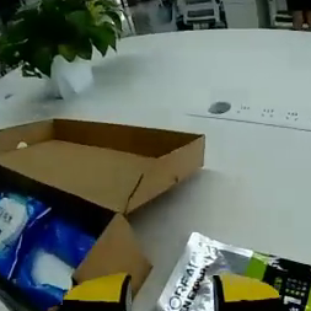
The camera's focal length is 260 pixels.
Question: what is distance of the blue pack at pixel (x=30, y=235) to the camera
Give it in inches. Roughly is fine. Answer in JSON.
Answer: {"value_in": 10}

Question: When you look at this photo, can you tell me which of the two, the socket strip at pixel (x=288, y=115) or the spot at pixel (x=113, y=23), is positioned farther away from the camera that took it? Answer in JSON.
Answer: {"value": "spot at pixel (x=113, y=23)"}

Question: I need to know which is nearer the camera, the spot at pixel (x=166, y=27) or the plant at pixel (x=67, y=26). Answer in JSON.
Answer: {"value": "plant at pixel (x=67, y=26)"}

